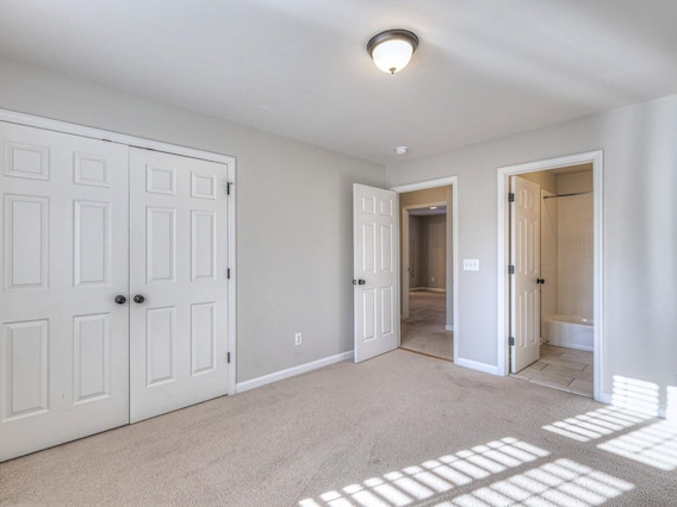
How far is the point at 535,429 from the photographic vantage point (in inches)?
95.3

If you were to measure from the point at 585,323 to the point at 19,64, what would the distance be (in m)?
6.18

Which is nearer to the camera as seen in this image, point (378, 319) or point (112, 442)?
point (112, 442)

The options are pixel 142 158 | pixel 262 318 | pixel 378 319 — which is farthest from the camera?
pixel 378 319

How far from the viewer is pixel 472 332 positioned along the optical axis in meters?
3.72

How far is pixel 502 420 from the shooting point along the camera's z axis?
254 cm

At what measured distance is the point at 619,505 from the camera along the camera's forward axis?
169 cm

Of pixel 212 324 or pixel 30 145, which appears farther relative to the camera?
pixel 212 324

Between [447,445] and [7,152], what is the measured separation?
3.34 metres

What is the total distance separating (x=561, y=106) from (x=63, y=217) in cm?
380

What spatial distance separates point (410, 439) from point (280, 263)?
1.92m

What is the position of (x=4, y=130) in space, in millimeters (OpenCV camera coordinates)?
(-2045, -754, 1989)

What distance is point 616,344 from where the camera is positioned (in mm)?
2819

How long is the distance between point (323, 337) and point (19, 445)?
252cm

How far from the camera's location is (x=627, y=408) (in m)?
2.75

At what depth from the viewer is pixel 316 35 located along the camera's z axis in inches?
71.3

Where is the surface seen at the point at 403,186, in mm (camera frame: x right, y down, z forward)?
(835, -871, 4329)

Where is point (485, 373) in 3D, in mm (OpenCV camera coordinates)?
(1555, 1270, 3565)

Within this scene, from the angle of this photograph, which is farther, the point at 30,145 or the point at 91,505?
the point at 30,145

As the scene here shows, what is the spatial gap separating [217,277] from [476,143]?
3.00 metres

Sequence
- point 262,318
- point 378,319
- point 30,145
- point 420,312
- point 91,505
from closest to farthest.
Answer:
point 91,505, point 30,145, point 262,318, point 378,319, point 420,312

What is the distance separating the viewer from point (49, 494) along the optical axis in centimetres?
172

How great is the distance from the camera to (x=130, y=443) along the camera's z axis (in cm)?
220
